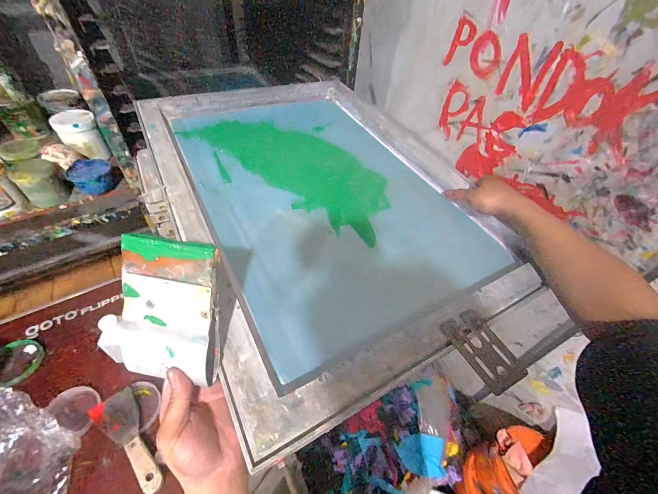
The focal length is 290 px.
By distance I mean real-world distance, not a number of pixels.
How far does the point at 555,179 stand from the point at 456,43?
1.485ft

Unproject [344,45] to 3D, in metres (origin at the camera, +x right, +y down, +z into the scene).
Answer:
(0.038, -0.501, 0.731)

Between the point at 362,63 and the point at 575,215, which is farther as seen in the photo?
the point at 362,63

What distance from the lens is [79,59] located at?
481mm

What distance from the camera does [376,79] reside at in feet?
3.64

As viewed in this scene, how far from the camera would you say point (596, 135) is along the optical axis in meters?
0.66

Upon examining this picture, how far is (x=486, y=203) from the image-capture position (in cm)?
46.3

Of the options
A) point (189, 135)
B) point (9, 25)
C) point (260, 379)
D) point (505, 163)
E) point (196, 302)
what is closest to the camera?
point (196, 302)

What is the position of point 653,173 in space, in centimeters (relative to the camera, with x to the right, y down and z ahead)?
(67.9, -15.4, 61.5)

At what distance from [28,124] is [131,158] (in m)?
0.83

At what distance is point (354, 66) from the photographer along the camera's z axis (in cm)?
77.5

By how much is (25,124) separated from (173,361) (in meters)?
1.33

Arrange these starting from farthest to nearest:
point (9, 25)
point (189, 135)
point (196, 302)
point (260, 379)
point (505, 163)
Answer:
1. point (9, 25)
2. point (505, 163)
3. point (189, 135)
4. point (260, 379)
5. point (196, 302)

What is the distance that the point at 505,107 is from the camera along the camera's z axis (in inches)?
30.41

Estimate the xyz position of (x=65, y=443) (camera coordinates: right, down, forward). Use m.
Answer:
(-0.447, 0.333, 0.498)

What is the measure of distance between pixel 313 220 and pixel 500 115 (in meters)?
0.67

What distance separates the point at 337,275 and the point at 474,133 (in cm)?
74.0

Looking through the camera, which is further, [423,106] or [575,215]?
[423,106]

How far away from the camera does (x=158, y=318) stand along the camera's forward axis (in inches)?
9.77

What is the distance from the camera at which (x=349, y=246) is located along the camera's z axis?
1.378 ft

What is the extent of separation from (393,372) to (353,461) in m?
0.84

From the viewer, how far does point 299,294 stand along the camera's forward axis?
13.89 inches

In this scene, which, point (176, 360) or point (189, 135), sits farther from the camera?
point (189, 135)
